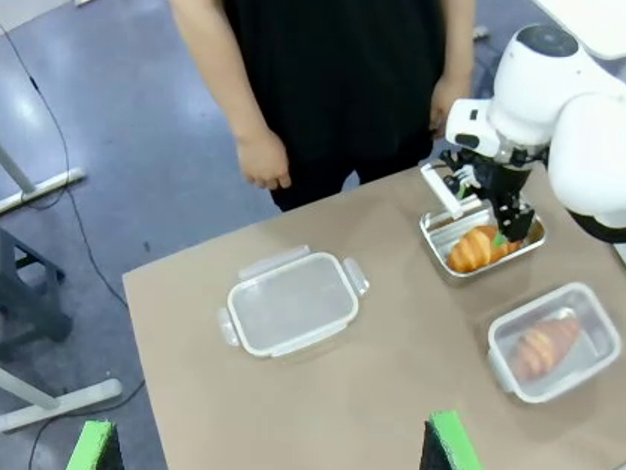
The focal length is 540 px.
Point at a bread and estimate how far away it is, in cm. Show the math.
Pixel: (475, 250)
Edges: (473, 229), (490, 264)
Span in pixels = sqrt((490 - 473)^2 + (264 - 229)^2) = 39 px
Actual span: about 6.0 cm
Depth = focal length * actual span / span in pixels = 540 * 6.0 / 39 = 83.1 cm
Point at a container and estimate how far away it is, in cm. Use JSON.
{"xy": [595, 351], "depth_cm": 72.1}
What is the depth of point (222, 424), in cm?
76.6
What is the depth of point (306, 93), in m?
0.80
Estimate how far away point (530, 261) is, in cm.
81.4
